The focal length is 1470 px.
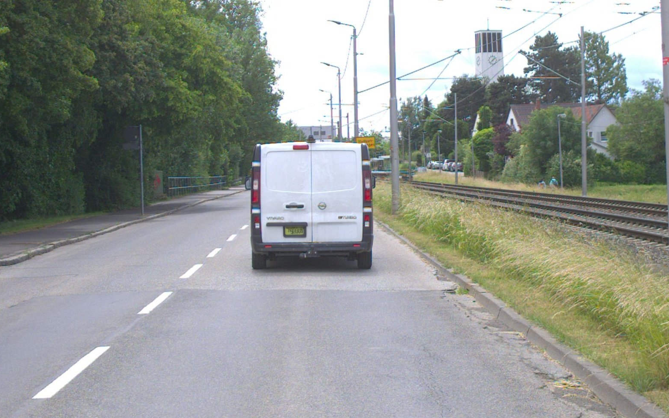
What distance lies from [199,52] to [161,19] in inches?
324

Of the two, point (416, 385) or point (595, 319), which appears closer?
point (416, 385)

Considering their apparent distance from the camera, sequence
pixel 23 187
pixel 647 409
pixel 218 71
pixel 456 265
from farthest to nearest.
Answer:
pixel 218 71
pixel 23 187
pixel 456 265
pixel 647 409

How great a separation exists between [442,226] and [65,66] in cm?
1462

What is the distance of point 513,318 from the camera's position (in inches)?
598

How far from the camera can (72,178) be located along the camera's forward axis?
51008mm

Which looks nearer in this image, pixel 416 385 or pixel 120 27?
pixel 416 385

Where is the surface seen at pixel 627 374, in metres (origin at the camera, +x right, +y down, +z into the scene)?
(2.02, 1.14, 10.18)

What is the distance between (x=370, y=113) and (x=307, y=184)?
52.9 metres

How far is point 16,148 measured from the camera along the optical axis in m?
42.3

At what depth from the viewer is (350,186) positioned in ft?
69.7

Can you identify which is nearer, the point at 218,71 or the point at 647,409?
the point at 647,409

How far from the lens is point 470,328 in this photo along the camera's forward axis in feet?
47.4

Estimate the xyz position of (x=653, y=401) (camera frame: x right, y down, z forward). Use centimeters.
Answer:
(201, 120, 929)

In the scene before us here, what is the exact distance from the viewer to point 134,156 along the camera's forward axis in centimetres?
6421

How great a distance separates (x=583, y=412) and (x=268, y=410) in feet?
6.64

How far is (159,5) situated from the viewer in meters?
52.2

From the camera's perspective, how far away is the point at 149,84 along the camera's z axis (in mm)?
49644

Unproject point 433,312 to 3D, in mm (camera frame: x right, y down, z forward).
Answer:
(1085, 1122, 16165)

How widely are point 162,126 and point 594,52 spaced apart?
2534 centimetres

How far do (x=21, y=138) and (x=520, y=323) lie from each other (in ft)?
103

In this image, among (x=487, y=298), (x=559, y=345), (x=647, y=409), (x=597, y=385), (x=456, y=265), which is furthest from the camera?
(x=456, y=265)

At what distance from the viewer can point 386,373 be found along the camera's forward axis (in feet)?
36.9
